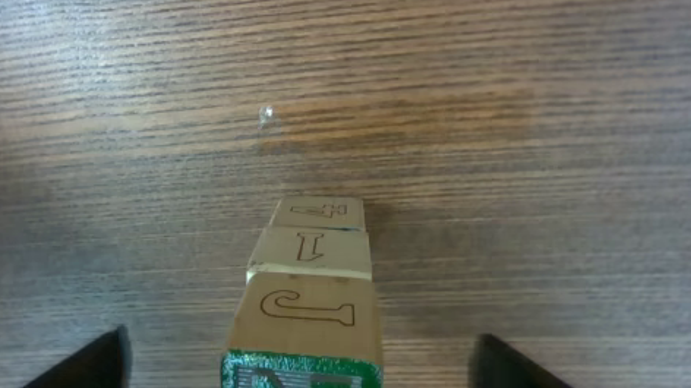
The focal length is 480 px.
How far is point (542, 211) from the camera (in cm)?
16.5
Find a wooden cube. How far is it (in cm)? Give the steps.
Pixel: (302, 359)
Opposite edges: (223, 359), (381, 359)
Apparent size = 381 - 223 = 158 px
True size ≈ 2.9 cm
Depth = focal length × true size / apparent size = 480 × 2.9 / 158 = 8.8 cm
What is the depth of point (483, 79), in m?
0.155
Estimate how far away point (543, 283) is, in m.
0.172
